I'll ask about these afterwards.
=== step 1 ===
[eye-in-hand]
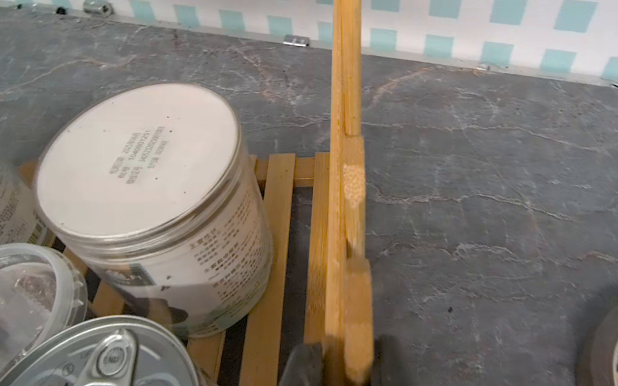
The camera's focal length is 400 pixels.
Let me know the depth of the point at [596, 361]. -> 8.3 inches
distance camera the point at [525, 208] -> 11.2 inches
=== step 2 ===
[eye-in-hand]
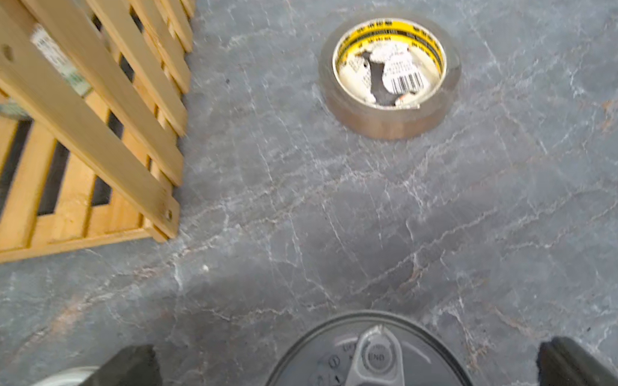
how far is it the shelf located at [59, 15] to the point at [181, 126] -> 4.8 inches
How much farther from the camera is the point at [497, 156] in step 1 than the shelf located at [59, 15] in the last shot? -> 5.7 inches
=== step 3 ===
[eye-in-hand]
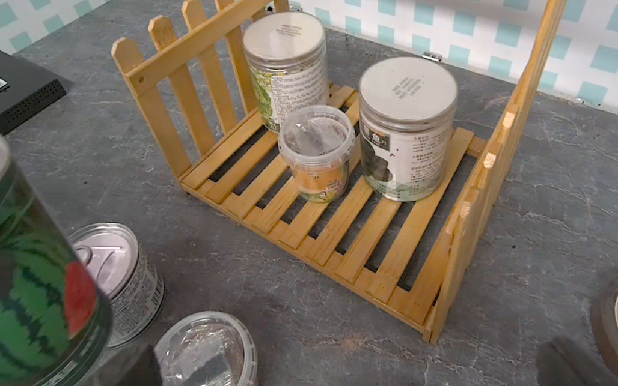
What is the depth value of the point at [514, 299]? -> 13.4 inches
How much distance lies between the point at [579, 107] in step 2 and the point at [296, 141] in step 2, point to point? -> 7.9 inches
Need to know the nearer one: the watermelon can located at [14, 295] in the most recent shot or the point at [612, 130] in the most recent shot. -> the watermelon can located at [14, 295] in the most recent shot
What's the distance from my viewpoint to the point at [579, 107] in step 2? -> 10.3 inches
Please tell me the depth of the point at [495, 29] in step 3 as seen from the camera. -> 20.1 inches
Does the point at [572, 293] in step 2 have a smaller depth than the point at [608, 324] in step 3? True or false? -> true
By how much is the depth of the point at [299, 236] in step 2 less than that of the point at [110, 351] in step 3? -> 4.5 inches
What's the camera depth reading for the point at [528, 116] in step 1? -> 13.1 inches
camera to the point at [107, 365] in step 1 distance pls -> 5.9 inches
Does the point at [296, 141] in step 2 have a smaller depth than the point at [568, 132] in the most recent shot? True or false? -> true
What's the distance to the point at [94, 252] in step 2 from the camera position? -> 10.4 inches
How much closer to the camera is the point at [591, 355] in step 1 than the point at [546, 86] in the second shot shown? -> 2.5 inches
